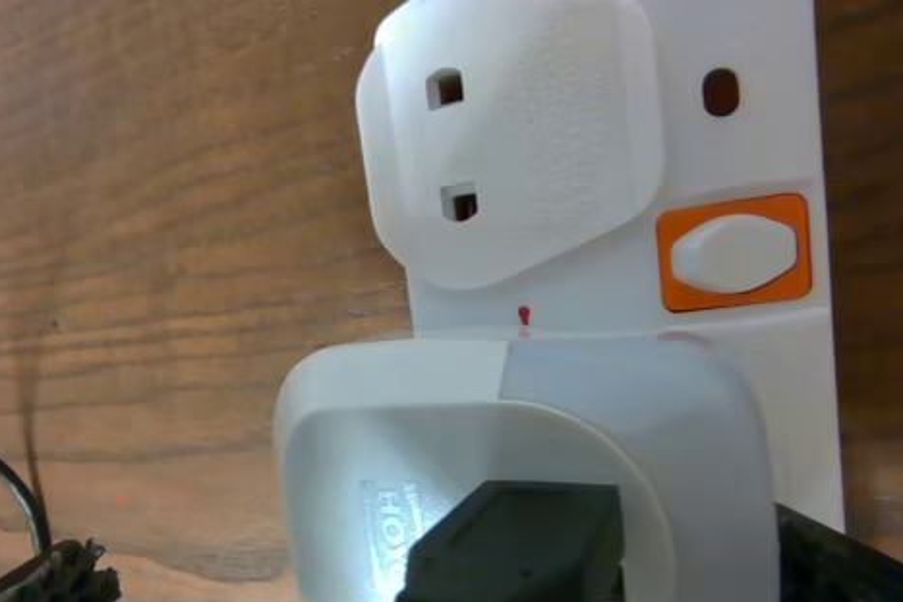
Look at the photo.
Input: Which edge of the image, left or right, should be trimmed inward to remove the orange switch while keeping the white adapter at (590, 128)?
Output: Right
Input: Which direction would be a mistaken instruction for sliding from the orange switch over to the white adapter in this image, left or right?
Output: Right
